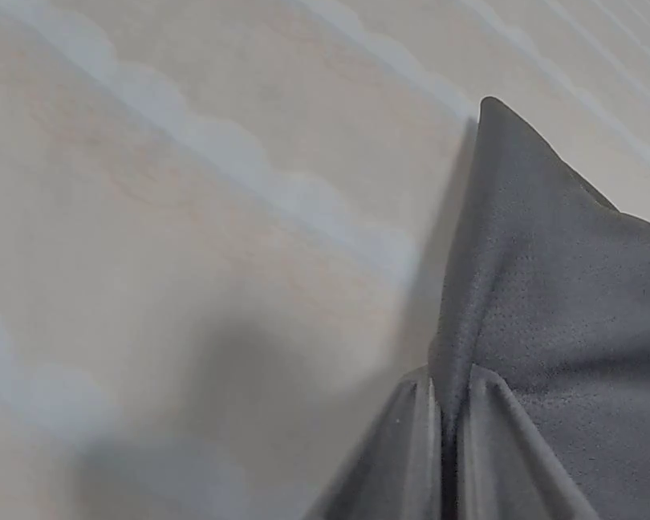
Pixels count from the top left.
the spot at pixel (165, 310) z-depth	10 centimetres
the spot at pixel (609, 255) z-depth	14 centimetres
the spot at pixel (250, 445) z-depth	10 centimetres
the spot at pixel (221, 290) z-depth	11 centimetres
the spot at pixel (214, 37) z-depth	13 centimetres
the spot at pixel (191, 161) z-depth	12 centimetres
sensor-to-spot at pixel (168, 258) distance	11 centimetres
